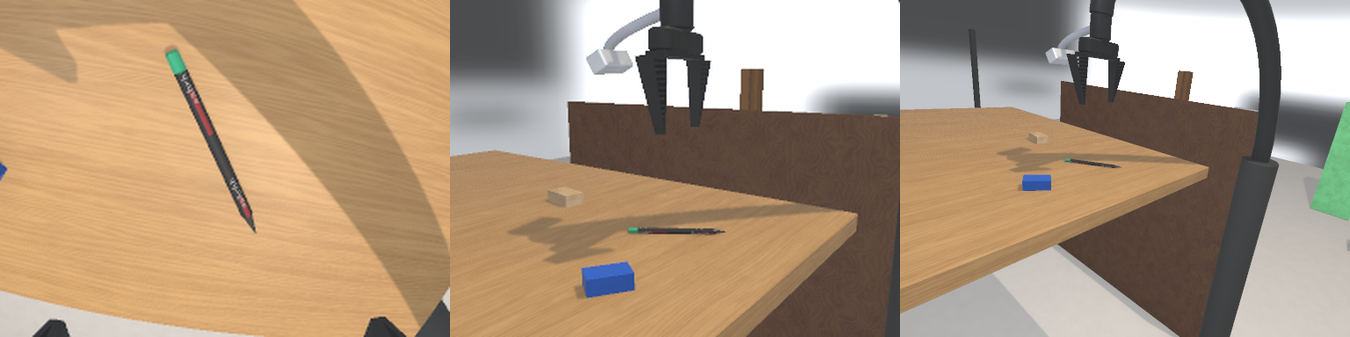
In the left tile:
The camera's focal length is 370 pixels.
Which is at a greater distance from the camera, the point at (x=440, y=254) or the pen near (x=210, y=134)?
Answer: point at (x=440, y=254)
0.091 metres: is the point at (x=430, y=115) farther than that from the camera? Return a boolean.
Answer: True
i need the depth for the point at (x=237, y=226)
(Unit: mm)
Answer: 247
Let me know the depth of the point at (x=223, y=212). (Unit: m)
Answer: 0.242
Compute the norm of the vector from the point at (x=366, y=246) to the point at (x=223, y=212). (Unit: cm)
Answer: 11.1
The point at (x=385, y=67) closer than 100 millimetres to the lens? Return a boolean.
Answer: False
